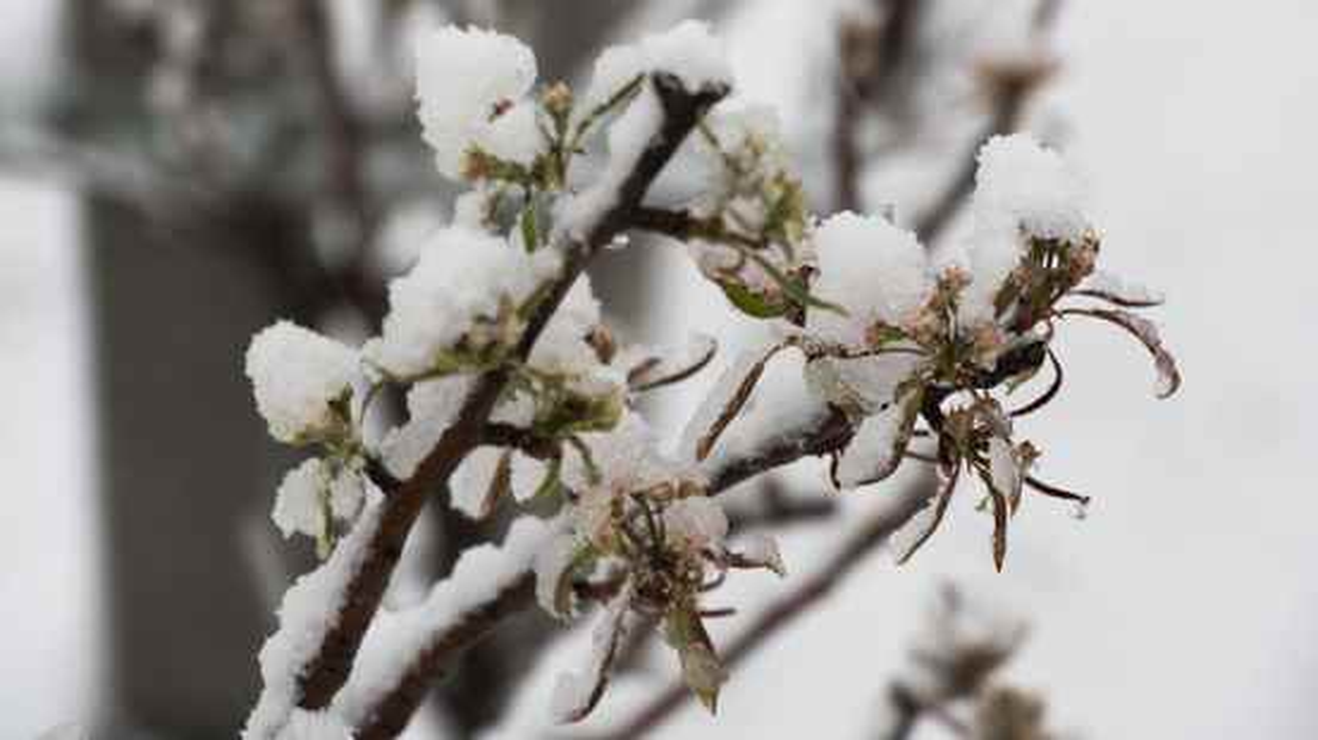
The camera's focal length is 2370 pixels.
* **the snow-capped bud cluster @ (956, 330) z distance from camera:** 543 mm
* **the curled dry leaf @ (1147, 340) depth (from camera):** 551 mm
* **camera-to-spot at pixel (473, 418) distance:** 529 mm
